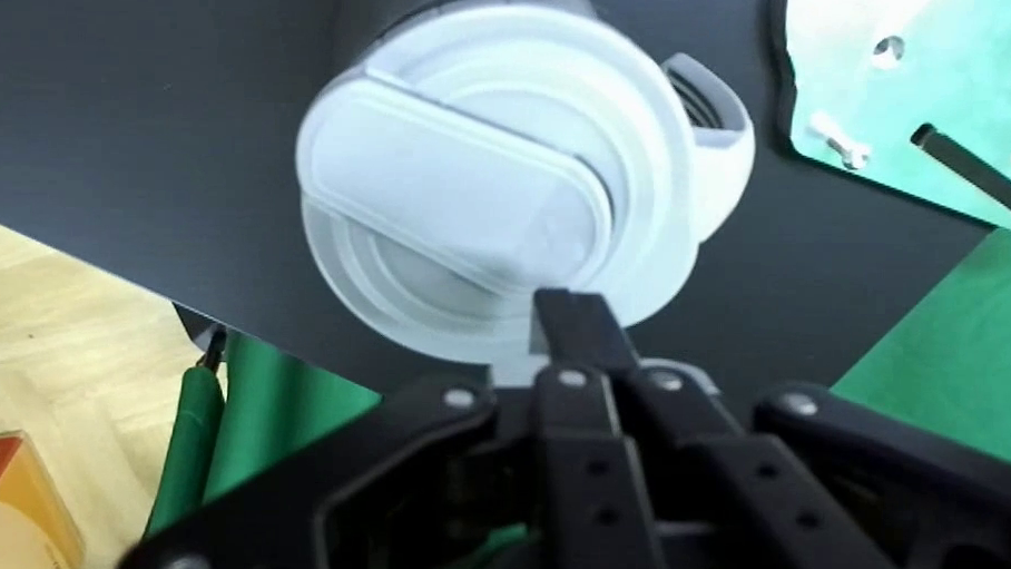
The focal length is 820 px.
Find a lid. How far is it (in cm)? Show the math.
Pixel: (498, 136)
Endpoints: (305, 228), (688, 124)
Size in the image = √((688 − 305)² + (228 − 124)²) = 397 px
True size ≈ 8.7 cm
Distance = focal length × true size ÷ size in the image = 820 × 8.7 ÷ 397 = 18.0 cm
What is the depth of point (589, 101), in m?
0.169
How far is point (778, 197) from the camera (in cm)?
44.9
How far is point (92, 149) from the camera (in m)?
0.423
